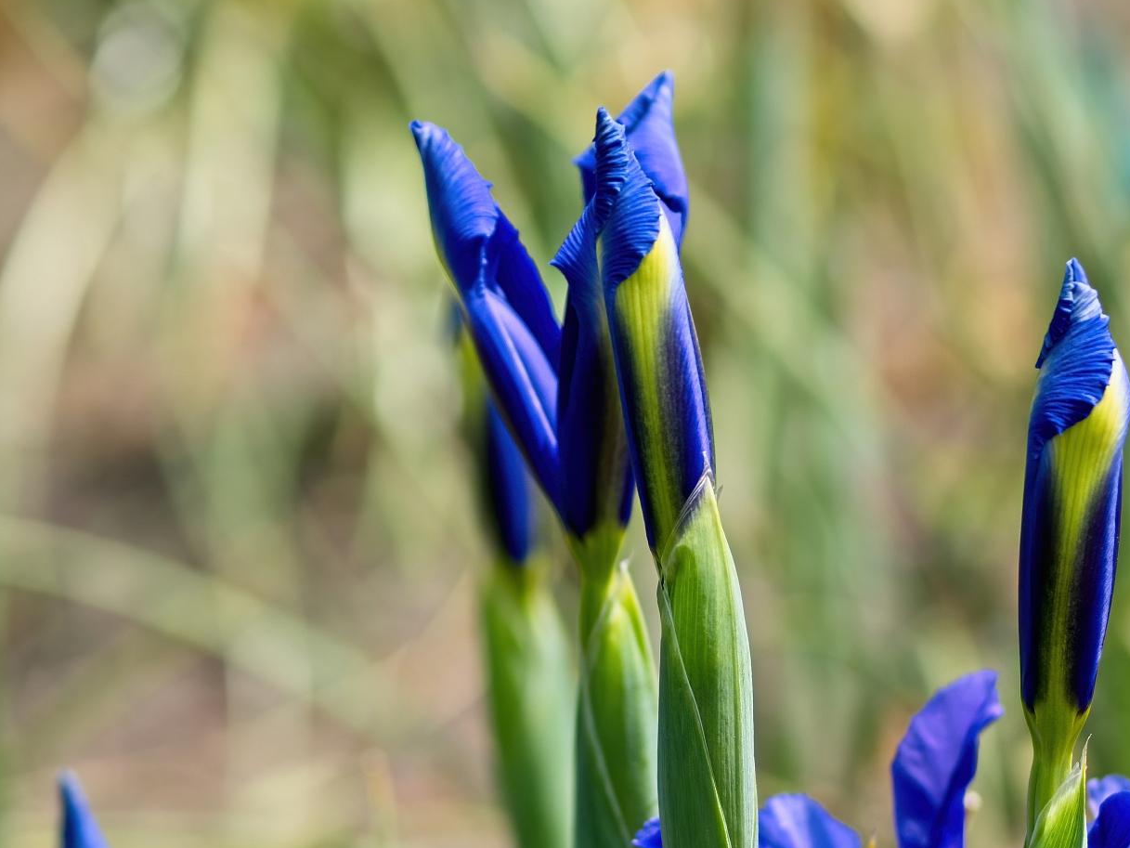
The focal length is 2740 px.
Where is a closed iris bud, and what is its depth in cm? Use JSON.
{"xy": [690, 663], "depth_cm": 36.6}
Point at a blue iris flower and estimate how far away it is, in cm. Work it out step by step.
Pixel: (496, 295)
Opposite edges: (435, 124), (557, 505)
Apparent size = √((557 − 435)² + (505 − 124)²) = 400 px
Actual size ≈ 5.8 cm
Depth = focal length × actual size / apparent size = 2740 × 5.8 / 400 = 39.7 cm
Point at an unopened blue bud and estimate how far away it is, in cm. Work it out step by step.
Pixel: (1069, 520)
Opposite edges: (1049, 794), (1080, 266)
Apparent size = √((1080 − 1049)² + (794 − 266)²) = 529 px
Actual size ≈ 6.8 cm
Depth = focal length × actual size / apparent size = 2740 × 6.8 / 529 = 35.2 cm
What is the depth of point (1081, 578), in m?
0.356
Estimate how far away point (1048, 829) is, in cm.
35.9
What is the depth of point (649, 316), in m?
0.361
